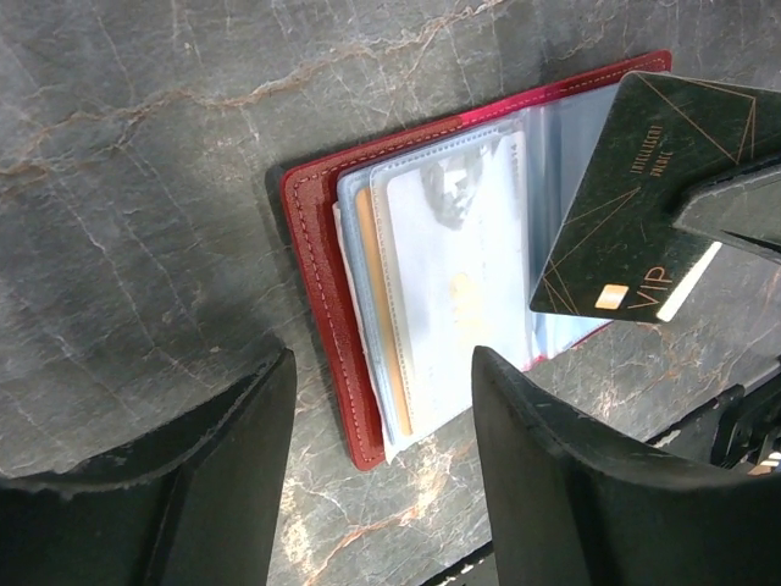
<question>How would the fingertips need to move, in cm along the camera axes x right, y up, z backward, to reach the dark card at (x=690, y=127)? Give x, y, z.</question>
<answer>(8.4, 6.4, 0.7)</answer>
